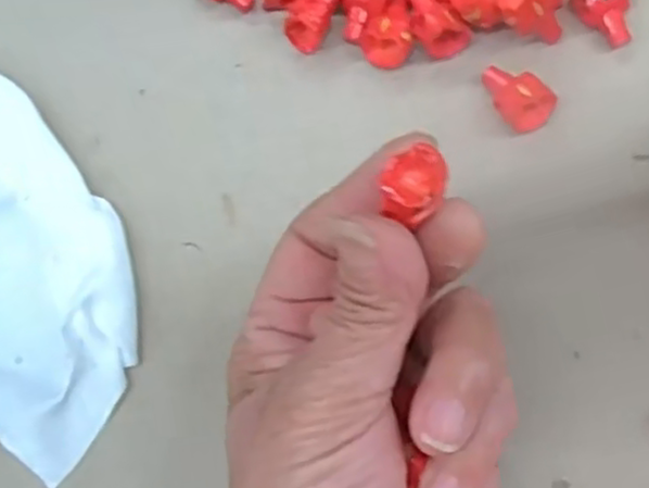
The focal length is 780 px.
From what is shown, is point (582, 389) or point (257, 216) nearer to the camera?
point (582, 389)

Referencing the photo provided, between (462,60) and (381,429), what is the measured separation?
14.9cm

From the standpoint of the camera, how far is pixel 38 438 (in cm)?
25.1

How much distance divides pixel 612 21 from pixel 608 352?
0.363ft

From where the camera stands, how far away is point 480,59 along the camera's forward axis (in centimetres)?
27.8

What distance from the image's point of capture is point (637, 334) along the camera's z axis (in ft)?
0.810

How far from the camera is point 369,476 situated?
0.174m

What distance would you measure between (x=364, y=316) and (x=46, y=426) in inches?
5.17

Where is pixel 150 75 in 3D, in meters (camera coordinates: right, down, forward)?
(-0.062, -0.059, 0.290)

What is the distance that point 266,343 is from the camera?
206 mm

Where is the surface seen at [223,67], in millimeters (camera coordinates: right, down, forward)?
(-36, -61, 290)

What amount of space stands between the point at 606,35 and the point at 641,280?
0.084 metres

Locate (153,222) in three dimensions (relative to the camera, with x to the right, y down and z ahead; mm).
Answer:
(-58, -6, 270)

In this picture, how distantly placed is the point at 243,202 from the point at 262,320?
0.074 meters

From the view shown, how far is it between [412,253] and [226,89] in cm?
13.6

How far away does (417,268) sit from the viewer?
0.178 metres

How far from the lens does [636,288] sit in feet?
0.822

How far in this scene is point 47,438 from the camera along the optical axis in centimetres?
25.1

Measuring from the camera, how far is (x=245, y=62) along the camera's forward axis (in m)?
0.291
